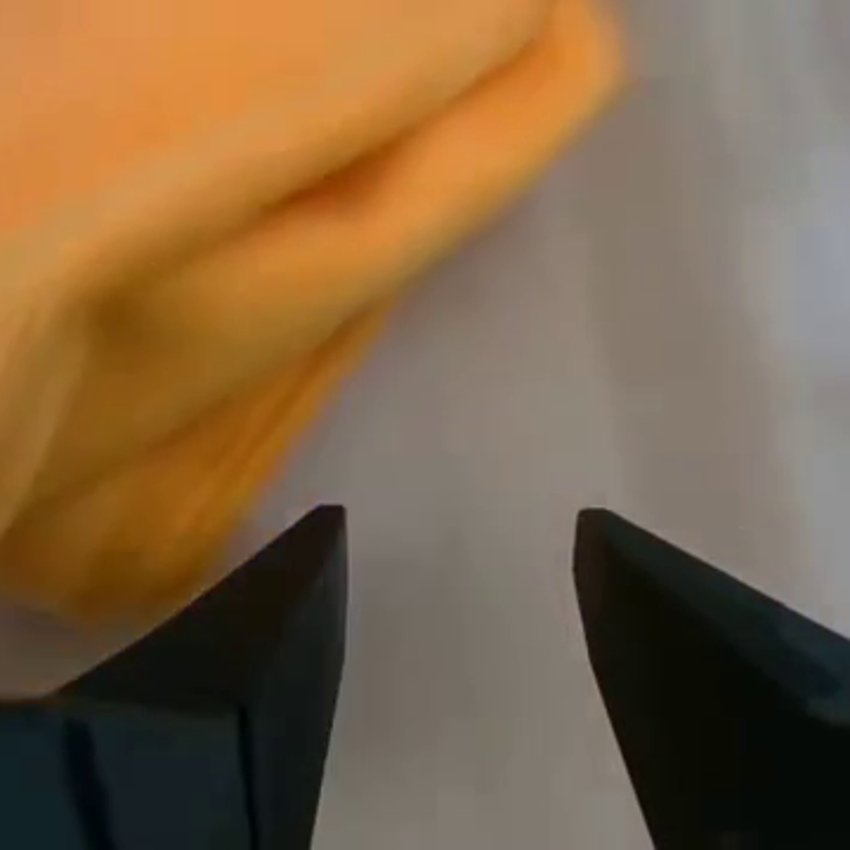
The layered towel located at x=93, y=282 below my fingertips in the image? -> No.
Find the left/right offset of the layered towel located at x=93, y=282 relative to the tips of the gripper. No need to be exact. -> That's 5 centimeters to the left.
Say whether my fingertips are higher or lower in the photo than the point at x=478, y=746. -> In the photo, the fingertips appear higher than the point at x=478, y=746.
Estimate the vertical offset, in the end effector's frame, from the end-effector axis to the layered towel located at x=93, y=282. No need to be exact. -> It's 4 centimeters up.
